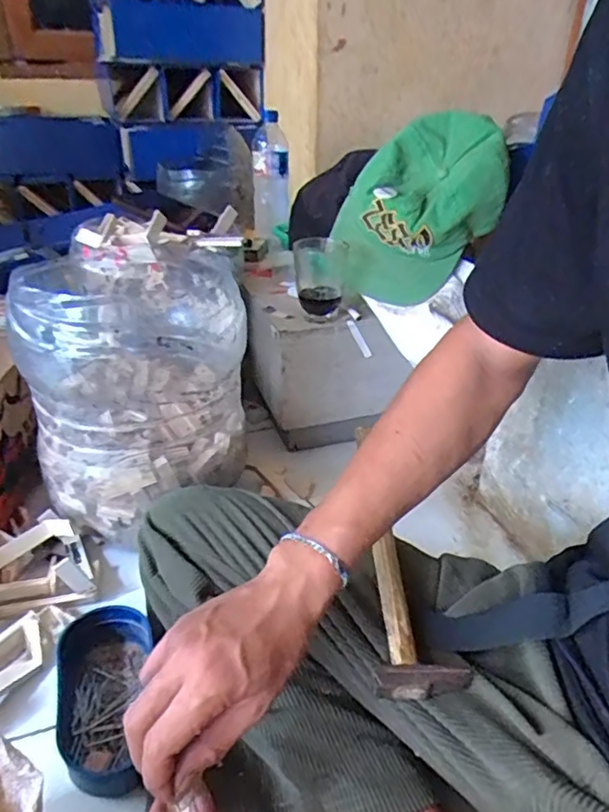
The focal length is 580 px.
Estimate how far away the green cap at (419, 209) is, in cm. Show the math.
Edges: (495, 122), (349, 287)
Actual size ≈ 30.5 cm
Size in the image = √((495 − 349)² + (287 − 122)²) = 220 px
Depth = focal length × actual size ÷ size in the image = 580 × 30.5 ÷ 220 = 80.4 cm
